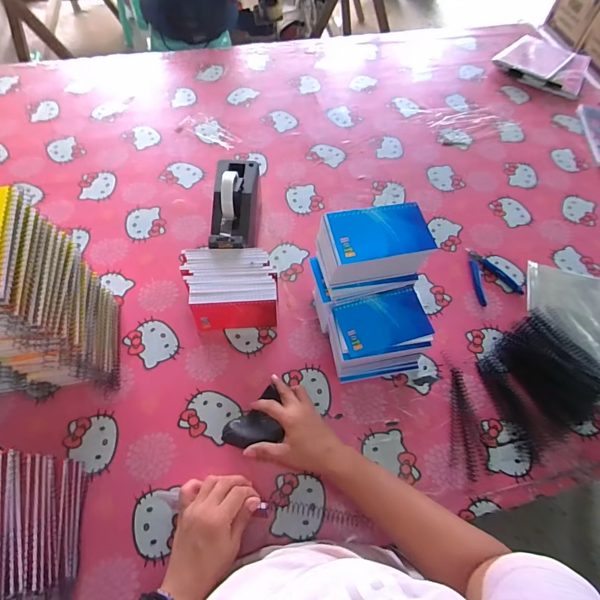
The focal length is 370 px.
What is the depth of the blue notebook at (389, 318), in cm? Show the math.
Opposite edges: (341, 335), (426, 313)
True span: about 12.7 cm
Apparent span = sqrt((426 - 341)^2 + (335 - 313)^2) = 88 px
Distance from the camera = focal length * true span / apparent span = 370 * 12.7 / 88 = 53.4 cm
